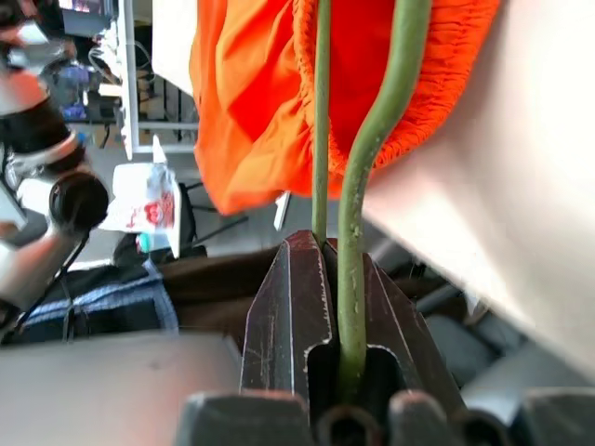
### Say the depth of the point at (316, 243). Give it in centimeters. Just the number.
8.1

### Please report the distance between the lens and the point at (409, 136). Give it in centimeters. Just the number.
13.5

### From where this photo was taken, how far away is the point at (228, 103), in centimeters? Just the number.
21.4

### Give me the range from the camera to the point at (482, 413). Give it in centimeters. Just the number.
5.1

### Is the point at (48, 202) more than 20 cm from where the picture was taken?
Yes.

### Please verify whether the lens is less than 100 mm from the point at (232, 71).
No.

